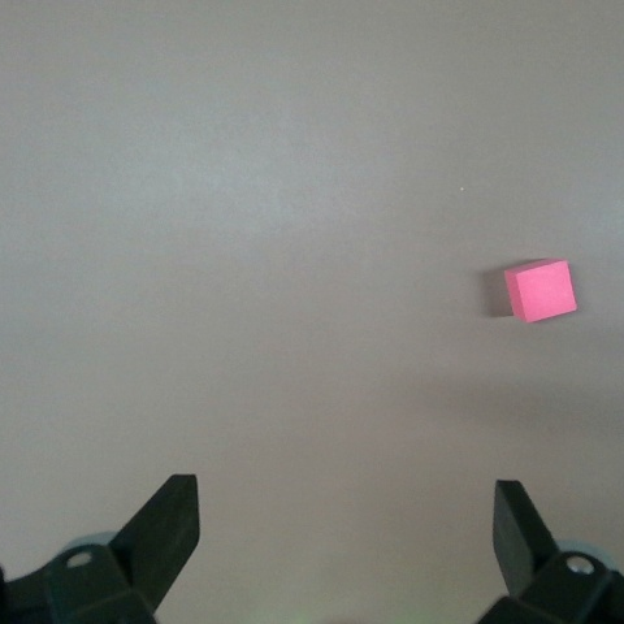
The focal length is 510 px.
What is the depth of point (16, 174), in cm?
63.1
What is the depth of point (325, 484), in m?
0.677
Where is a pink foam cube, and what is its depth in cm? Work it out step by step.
Position in the image: (540, 286)
Edges: (509, 297), (570, 283)
Size in the image = sqrt((570 - 509)**2 + (297 - 283)**2) = 63 px
Actual size ~ 7.0 cm
Depth = focal length * actual size / size in the image = 510 * 7.0 / 63 = 56.7 cm
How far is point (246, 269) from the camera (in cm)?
64.0
